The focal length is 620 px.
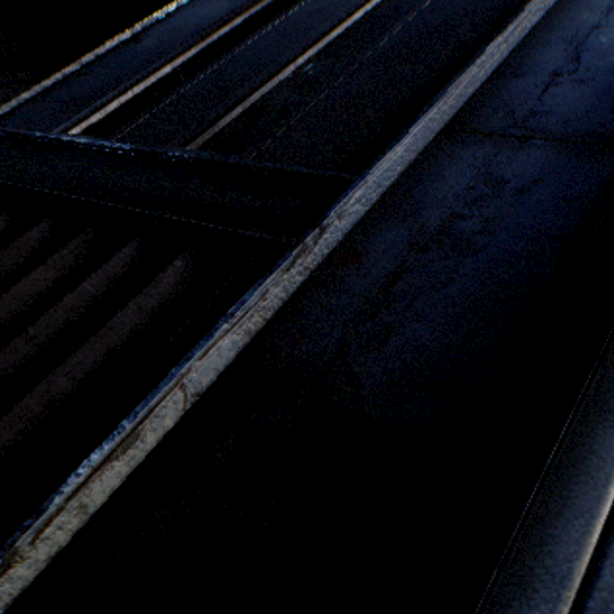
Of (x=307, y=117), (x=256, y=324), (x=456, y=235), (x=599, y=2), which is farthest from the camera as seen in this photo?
(x=599, y=2)

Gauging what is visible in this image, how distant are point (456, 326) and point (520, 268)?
54 centimetres

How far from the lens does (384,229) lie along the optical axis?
3.95 m

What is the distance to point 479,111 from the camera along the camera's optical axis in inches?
189

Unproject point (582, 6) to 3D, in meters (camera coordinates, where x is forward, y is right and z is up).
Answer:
(5.78, 2.48, 2.64)

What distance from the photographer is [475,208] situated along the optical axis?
3.87m

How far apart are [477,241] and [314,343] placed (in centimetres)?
115

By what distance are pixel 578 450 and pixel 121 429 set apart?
2.03m

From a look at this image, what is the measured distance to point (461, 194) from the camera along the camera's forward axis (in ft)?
13.2

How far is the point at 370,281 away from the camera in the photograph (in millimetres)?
3587

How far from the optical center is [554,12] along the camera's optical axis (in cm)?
583

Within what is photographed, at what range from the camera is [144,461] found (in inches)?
117

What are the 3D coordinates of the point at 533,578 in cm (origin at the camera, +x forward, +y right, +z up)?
(208, 83, -99)

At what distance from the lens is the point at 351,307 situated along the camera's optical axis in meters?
3.46

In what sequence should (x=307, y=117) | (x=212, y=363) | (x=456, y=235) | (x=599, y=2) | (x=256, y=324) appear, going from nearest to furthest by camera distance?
(x=212, y=363), (x=256, y=324), (x=456, y=235), (x=307, y=117), (x=599, y=2)

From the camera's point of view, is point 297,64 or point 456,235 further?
point 297,64

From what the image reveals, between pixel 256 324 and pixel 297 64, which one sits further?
pixel 297 64

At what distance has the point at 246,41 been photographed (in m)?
6.76

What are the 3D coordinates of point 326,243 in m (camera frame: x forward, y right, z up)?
(3.85, 0.13, 0.37)

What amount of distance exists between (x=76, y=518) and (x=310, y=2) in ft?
20.4

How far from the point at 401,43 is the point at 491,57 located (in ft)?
3.02

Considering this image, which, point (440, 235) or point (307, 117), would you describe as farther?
point (307, 117)

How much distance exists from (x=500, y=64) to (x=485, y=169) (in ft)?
5.27
